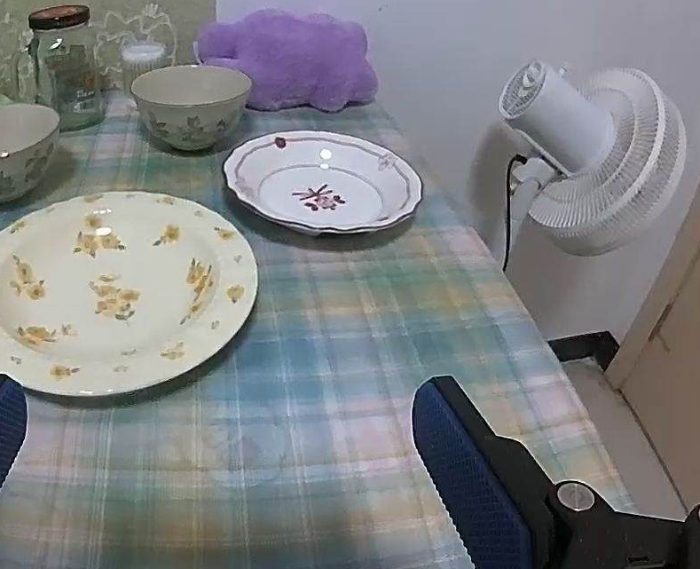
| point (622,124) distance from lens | 26.4 in |
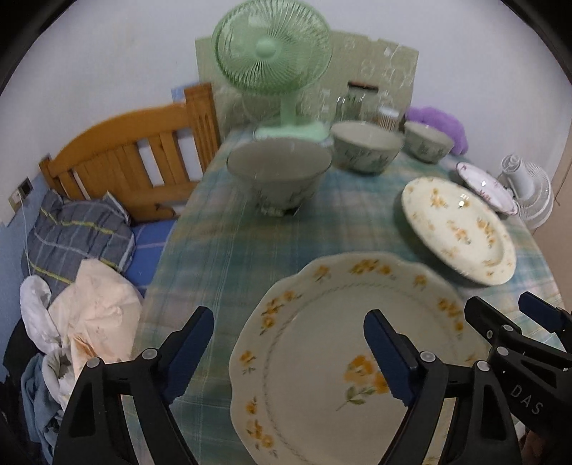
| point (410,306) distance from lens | 7.0 in |
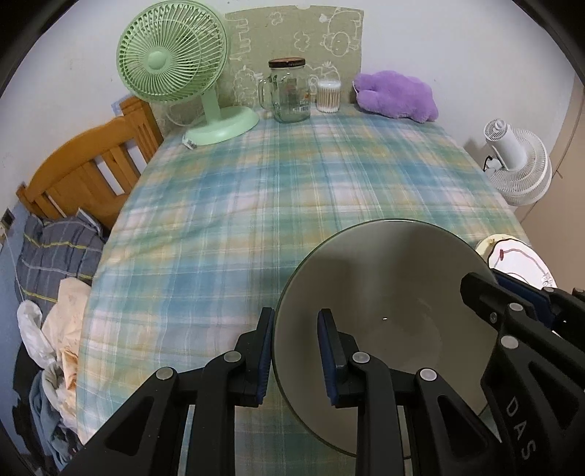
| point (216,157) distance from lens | 13.9 in |
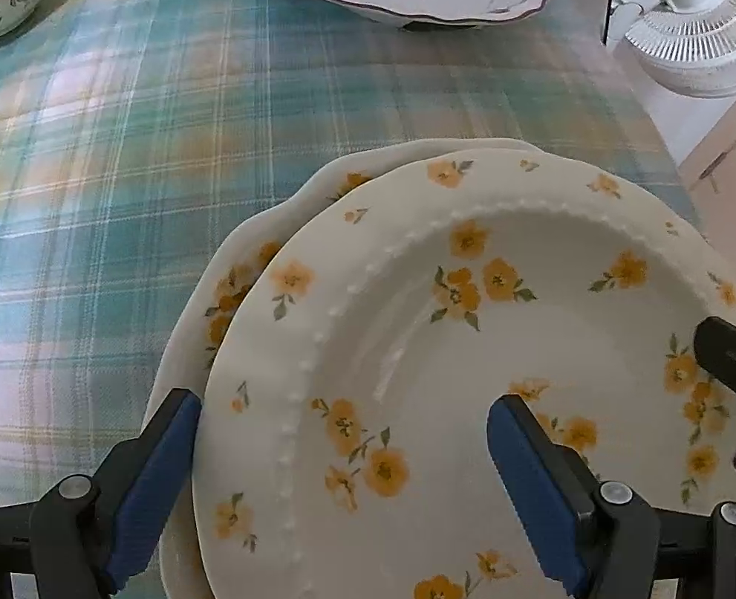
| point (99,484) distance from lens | 2.8 in |
